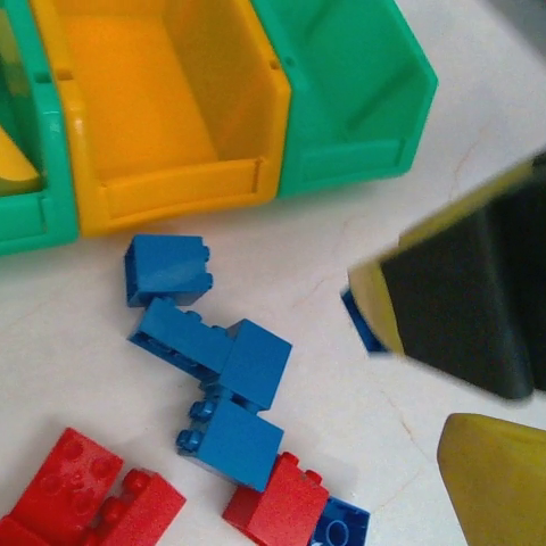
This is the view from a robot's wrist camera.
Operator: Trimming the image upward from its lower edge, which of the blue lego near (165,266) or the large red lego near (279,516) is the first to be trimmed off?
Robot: The large red lego
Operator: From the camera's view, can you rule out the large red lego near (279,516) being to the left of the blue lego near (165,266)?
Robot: Yes
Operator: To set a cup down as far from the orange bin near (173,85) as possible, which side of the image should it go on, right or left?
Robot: Right
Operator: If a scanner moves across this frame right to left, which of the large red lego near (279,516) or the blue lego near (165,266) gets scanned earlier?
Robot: The large red lego
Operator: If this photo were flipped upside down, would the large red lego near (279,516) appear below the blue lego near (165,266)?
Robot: No
